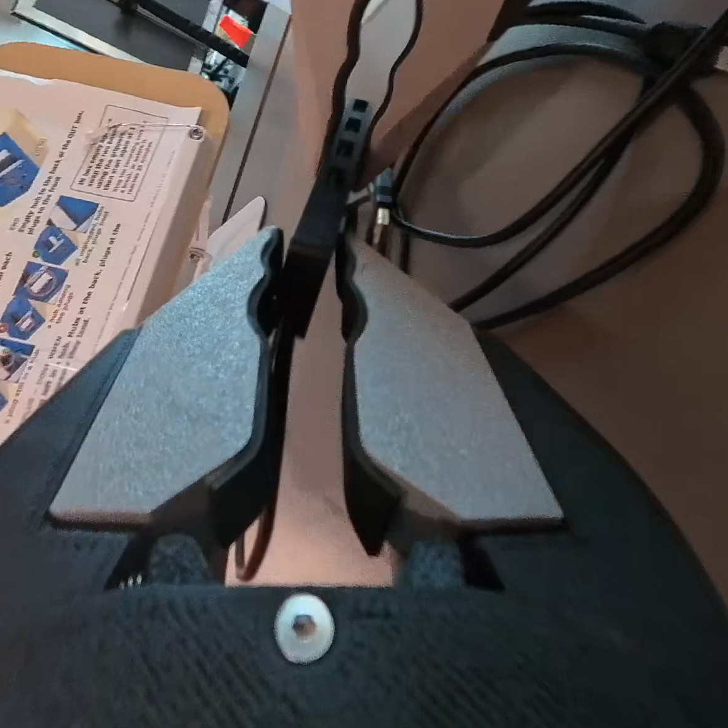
- the spot at [694, 351] camera range (millimetres): 142
- closer to viewer the spot at [516, 193] vs the spot at [324, 243]: spot at [324, 243]
- the spot at [361, 43] distance to camera (millimetres): 375
- nearer the camera, the spot at [28, 368] or the spot at [305, 712]: spot at [305, 712]
- measured depth of the spot at [491, 380] (millimetres): 88
- line length the spot at [516, 193] to the spot at [28, 368] (millimetres): 315
